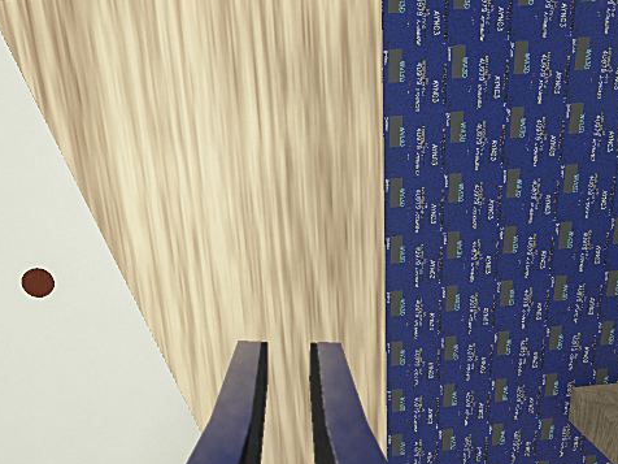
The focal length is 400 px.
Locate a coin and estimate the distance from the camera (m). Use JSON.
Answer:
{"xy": [38, 282], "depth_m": 0.284}

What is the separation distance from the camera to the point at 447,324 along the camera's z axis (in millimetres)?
1139

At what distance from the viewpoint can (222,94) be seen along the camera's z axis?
0.266 meters

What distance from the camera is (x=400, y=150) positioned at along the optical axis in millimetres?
986

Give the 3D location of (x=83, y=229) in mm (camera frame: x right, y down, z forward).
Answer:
(-161, -2, 279)

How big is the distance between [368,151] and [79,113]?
0.200 m

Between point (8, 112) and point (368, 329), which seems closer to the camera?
point (8, 112)

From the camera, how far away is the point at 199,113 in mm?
267

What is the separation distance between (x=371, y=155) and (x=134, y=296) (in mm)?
205

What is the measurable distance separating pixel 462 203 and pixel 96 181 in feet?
3.092

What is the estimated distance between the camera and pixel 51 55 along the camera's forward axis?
0.806 ft

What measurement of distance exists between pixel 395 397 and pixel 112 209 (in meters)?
1.095

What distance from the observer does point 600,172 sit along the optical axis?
106.6 centimetres

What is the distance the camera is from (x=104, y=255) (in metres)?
0.286

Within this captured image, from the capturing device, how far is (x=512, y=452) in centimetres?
129.0

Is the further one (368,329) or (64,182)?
(368,329)

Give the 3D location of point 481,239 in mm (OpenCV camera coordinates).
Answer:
(445, 18, 1080)
